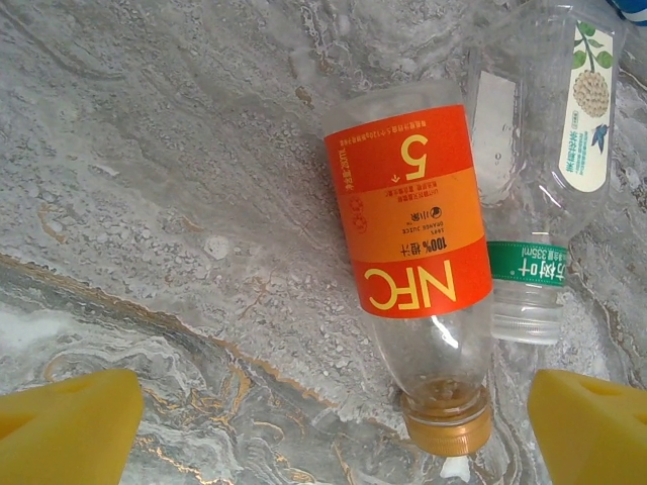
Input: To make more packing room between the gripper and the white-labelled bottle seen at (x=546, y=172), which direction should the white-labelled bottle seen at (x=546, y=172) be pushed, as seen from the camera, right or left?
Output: right
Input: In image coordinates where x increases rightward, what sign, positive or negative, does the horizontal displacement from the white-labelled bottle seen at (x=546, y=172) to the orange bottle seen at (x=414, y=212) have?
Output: negative
